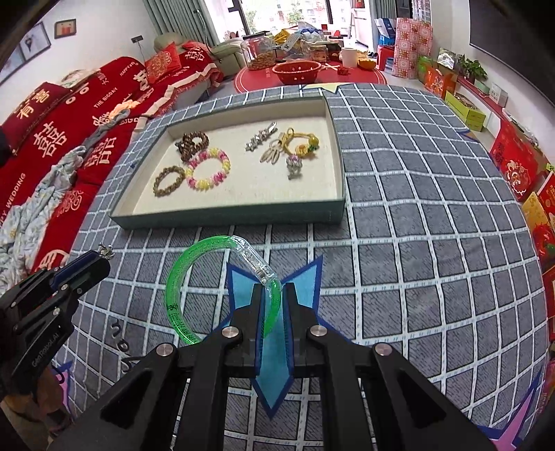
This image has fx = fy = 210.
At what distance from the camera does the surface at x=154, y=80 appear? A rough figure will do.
140 centimetres.
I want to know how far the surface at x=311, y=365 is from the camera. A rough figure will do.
7 centimetres.
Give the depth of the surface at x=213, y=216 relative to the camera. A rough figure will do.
20 centimetres.
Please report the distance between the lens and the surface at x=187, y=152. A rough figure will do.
28 centimetres.
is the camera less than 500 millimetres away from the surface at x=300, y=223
Yes.
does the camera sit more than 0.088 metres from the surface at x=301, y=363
No.
